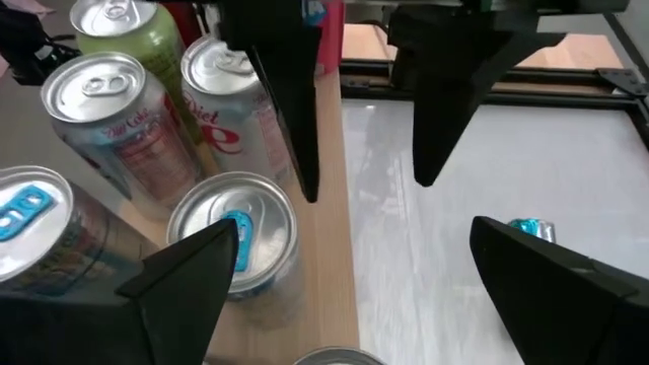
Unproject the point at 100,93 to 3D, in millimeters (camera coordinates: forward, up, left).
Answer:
(189, 52, 131)

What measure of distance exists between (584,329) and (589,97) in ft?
1.997

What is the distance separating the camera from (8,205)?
139 millimetres

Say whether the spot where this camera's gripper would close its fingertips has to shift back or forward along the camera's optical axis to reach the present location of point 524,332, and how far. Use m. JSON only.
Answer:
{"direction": "back", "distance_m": 0.025}

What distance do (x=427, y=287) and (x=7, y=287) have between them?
373mm

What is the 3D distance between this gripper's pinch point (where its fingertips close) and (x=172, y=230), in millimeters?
74

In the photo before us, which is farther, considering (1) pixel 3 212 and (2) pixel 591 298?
(1) pixel 3 212

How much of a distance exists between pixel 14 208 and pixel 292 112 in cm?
12.8

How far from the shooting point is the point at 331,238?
0.877ft

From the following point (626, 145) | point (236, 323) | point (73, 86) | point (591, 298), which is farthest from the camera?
point (626, 145)

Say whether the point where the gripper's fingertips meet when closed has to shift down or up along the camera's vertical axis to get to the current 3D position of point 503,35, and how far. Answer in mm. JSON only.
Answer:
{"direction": "up", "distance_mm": 73}

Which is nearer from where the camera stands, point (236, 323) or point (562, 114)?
point (236, 323)

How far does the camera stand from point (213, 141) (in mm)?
215

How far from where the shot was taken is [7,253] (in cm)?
12.8

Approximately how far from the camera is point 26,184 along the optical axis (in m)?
0.146

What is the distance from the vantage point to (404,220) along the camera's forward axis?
17.16 inches

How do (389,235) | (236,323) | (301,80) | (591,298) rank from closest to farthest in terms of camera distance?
(591,298) → (301,80) → (236,323) → (389,235)

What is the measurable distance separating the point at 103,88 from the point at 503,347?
44.1 centimetres

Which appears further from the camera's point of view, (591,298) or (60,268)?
(60,268)

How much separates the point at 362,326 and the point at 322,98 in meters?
0.256

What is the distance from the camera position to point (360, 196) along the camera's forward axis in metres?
0.452

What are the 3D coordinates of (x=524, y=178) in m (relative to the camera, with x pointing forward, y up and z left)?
(0.469, 0.006, -0.287)

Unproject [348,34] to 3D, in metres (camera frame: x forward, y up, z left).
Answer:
(0.609, 0.276, -0.043)

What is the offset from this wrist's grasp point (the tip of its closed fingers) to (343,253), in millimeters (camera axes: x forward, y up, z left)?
(152, -38, -4)

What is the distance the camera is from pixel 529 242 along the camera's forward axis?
0.286 feet

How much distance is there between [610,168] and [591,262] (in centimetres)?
54.0

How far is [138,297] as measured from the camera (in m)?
0.058
